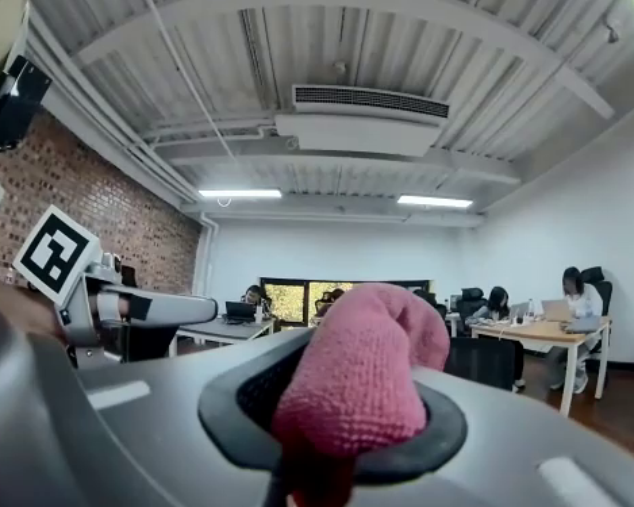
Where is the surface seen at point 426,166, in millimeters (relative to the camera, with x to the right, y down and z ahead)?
(1304, -1023, 2090)

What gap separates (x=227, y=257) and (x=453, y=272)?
453.5 centimetres

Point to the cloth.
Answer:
(357, 380)

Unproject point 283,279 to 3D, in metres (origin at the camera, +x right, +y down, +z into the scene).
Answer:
(-0.638, 0.487, 3.863)

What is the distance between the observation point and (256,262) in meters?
3.86

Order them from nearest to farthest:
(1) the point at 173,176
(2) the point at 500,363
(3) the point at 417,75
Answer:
(2) the point at 500,363 → (3) the point at 417,75 → (1) the point at 173,176

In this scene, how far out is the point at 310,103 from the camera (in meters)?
1.37

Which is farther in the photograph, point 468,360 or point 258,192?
point 258,192

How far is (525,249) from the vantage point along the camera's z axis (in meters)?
2.13

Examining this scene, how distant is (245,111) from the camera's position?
1.79m

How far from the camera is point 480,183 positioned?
2.67 m

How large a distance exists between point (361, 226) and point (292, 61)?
3.02 meters

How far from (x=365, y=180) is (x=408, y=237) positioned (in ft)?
5.13

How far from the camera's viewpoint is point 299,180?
10.483 ft

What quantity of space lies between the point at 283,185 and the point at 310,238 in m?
1.10

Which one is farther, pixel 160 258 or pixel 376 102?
pixel 160 258

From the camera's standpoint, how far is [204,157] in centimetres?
217.2

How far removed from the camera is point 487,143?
6.019 ft
